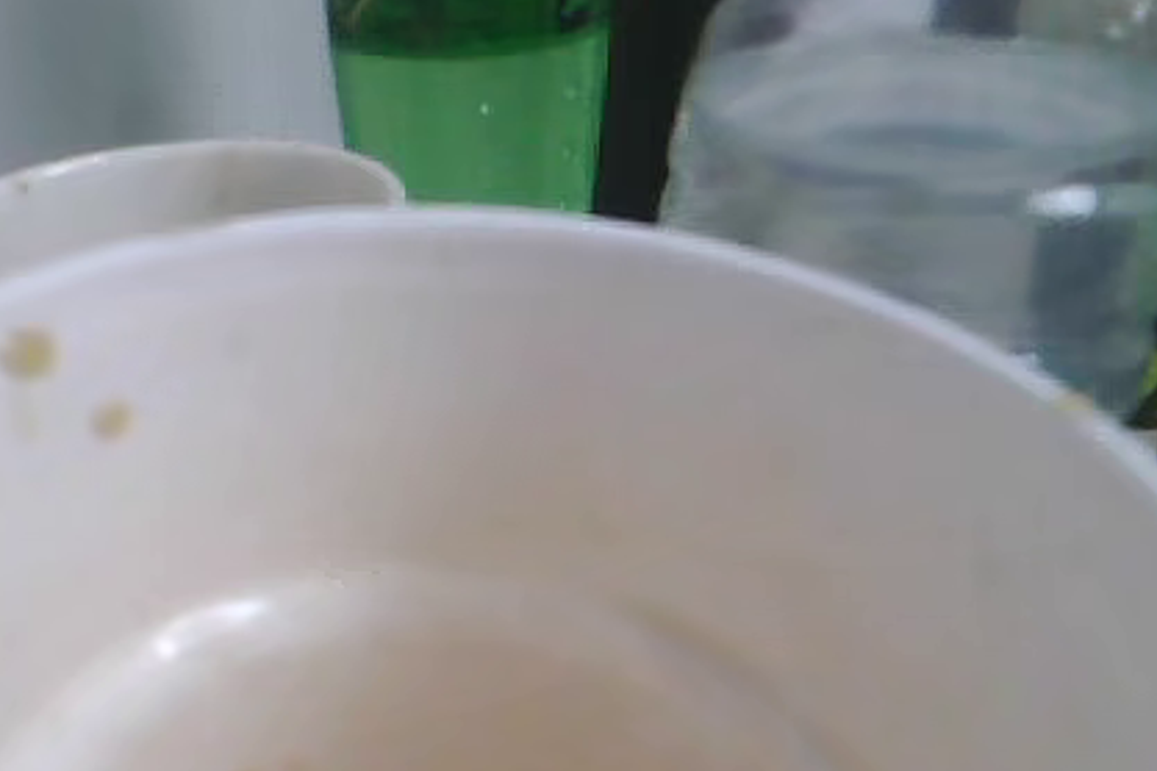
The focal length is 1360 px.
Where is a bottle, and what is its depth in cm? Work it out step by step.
Position in the image: (467, 65)
Endpoints: (339, 88), (603, 88)
Span in the image = 603 - 339 = 264 px
Actual span ≈ 5.5 cm
Depth = focal length * actual span / span in the image = 1360 * 5.5 / 264 = 28.3 cm
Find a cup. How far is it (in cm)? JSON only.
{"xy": [15, 223], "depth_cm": 24.4}
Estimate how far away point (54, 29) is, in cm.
34.4
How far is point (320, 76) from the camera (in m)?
0.395
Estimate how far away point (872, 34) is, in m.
0.151
